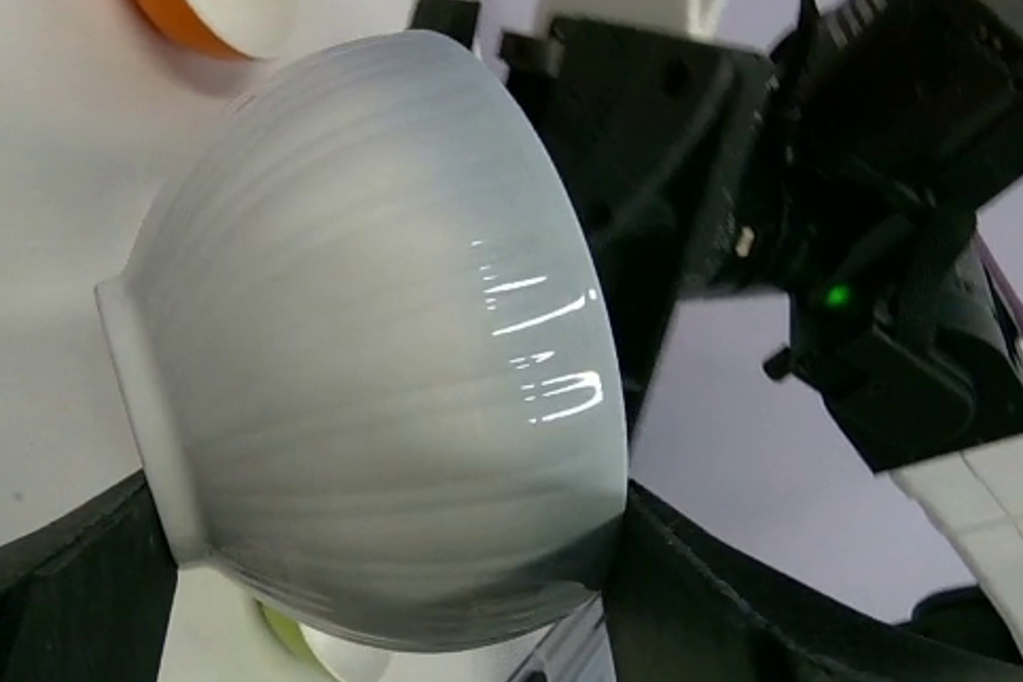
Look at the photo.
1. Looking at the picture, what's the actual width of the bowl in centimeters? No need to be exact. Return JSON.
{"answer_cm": 7}
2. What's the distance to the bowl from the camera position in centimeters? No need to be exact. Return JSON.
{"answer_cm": 11}
